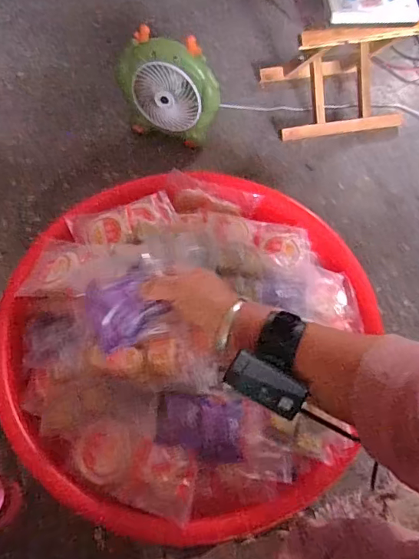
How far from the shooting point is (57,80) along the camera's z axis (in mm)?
1325

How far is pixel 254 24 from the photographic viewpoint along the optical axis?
1.511 m

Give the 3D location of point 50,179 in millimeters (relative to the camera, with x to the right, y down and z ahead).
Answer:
(-389, -246, 1157)

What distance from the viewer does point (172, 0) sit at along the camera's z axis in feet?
5.171

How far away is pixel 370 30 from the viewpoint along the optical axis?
0.966 meters

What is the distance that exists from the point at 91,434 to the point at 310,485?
0.303m

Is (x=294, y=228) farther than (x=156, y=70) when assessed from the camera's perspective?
No

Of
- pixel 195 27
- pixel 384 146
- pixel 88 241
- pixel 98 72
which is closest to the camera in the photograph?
pixel 88 241

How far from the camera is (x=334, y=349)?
0.411 metres

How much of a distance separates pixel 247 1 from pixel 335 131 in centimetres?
71.4

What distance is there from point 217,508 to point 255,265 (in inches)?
14.20

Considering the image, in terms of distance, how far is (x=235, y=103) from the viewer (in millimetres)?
1270

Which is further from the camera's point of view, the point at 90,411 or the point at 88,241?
the point at 88,241

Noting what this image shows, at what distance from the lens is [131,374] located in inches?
26.78

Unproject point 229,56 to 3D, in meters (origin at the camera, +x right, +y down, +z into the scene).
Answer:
(0.059, -0.667, 1.398)

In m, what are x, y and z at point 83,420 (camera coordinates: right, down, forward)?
(-0.178, 0.199, 0.688)

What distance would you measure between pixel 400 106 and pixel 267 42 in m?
0.466

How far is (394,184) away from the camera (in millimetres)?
1135

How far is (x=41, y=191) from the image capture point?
114.0 centimetres

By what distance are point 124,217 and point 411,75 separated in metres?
0.994

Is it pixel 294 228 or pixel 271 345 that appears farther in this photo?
pixel 294 228

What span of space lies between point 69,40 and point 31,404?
117.0 cm

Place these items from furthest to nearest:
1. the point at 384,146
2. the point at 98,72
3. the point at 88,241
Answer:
the point at 98,72
the point at 384,146
the point at 88,241
